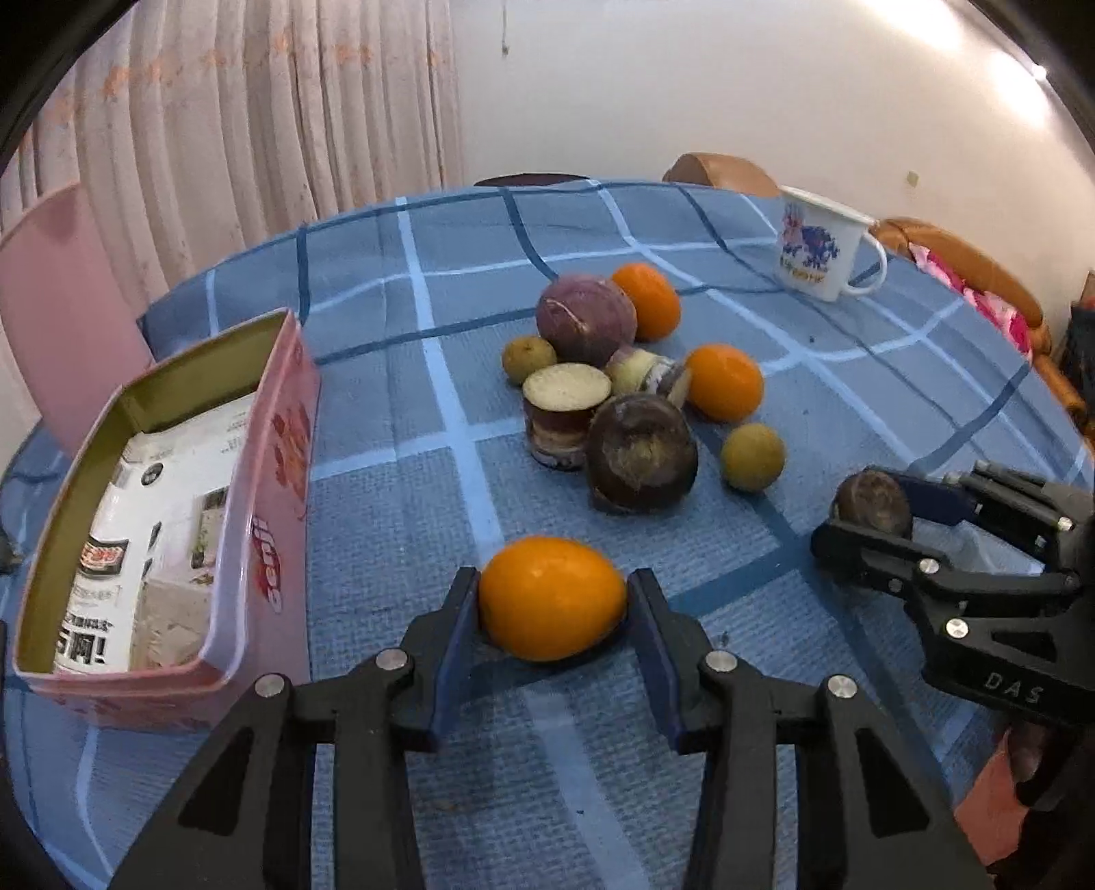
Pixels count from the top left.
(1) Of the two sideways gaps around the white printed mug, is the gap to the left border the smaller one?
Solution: no
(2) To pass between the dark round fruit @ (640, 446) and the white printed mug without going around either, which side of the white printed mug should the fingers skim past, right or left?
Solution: left
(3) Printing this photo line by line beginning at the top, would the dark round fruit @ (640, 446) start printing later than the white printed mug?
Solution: yes
